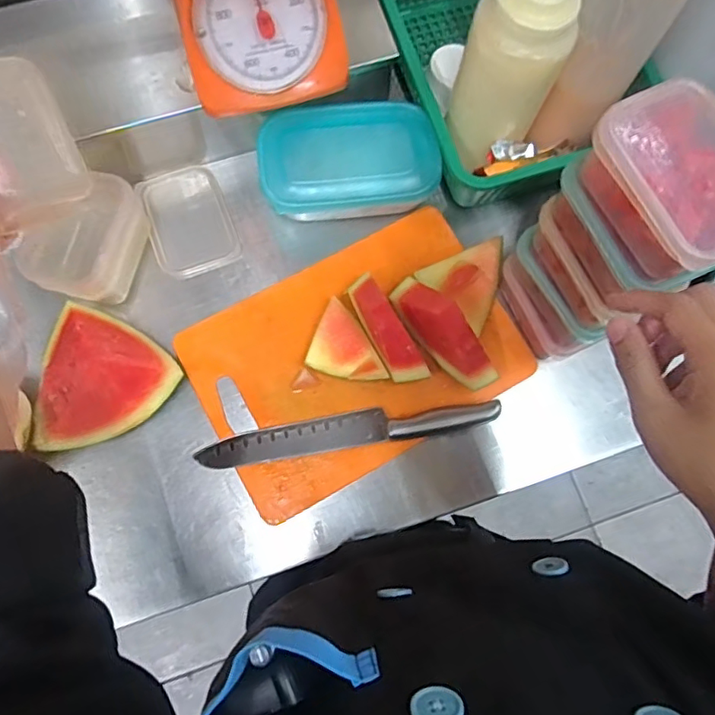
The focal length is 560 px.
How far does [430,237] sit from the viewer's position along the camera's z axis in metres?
0.565

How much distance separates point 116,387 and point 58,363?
0.197ft

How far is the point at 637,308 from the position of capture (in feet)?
1.008

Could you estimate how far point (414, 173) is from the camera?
20.98 inches

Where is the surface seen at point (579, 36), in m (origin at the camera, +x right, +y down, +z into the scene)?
(0.176, -0.254, 0.444)

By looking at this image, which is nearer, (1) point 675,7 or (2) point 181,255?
(1) point 675,7

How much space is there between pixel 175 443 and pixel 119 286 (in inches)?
5.95

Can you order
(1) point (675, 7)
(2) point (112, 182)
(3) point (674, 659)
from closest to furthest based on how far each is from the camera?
1. (3) point (674, 659)
2. (1) point (675, 7)
3. (2) point (112, 182)

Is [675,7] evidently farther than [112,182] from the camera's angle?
No

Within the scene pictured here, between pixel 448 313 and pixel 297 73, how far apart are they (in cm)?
24.9

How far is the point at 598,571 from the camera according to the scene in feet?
1.013

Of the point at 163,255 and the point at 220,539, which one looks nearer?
the point at 220,539

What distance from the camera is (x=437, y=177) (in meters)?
0.533

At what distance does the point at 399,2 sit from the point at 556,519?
3.682 feet

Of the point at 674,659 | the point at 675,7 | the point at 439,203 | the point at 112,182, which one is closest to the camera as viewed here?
the point at 674,659

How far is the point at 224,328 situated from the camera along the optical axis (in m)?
0.538

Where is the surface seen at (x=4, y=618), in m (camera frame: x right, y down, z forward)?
(-0.170, 0.125, 0.269)

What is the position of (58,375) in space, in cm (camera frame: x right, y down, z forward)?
(-25.4, 1.5, 47.6)

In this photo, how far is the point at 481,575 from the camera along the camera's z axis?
1.041 ft

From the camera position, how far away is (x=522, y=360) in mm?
539

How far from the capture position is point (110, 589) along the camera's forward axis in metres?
0.475

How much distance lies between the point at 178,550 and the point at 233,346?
188mm

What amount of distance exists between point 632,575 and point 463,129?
0.391 m
